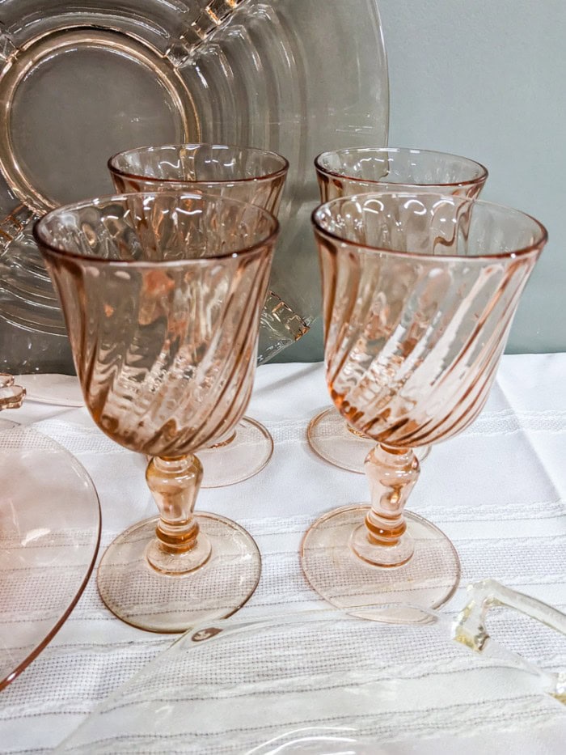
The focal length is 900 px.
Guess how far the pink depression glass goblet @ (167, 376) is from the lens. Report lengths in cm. Roughly 30.0cm.
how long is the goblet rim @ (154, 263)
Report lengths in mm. Roughly 76mm.
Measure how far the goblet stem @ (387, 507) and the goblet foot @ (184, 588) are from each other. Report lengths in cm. Roughly 8.6cm.
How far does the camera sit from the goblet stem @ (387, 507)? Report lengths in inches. Roughly 14.0in.
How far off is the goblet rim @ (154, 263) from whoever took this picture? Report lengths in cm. Roughly 26.8cm.
